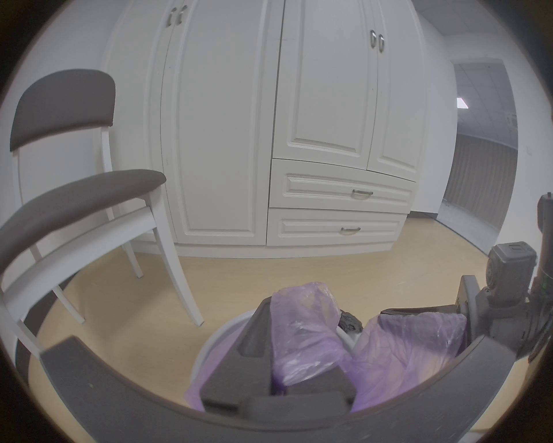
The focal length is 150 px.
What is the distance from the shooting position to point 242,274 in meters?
0.598

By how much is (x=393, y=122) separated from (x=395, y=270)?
0.721 metres

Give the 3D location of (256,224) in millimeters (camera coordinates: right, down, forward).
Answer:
(-80, 10, 602)

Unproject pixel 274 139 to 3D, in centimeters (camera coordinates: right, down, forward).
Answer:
(-0.4, -27.8, 46.5)

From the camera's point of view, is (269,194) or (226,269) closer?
(269,194)

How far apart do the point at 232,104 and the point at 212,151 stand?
171 mm

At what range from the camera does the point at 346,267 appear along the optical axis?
0.671 m

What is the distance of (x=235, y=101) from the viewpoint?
39.1 cm

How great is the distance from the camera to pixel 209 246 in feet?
2.064

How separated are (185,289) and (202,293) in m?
0.208

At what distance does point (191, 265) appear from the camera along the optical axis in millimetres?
604

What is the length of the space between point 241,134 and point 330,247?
0.624 metres

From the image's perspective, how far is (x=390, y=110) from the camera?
437mm

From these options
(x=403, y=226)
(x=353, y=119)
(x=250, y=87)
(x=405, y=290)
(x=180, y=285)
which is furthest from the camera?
(x=403, y=226)

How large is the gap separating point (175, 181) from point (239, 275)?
44.5 centimetres

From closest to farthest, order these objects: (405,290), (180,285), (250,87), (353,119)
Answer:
(180,285) < (250,87) < (353,119) < (405,290)

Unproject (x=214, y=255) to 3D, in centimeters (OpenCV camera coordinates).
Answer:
(-28.5, 15.3, 65.5)

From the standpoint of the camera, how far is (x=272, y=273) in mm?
617

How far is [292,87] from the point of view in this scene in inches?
15.27

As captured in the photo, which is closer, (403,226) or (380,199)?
(380,199)

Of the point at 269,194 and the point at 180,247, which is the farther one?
the point at 180,247

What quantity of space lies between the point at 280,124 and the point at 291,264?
1.882 feet

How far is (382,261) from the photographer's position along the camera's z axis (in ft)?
2.347
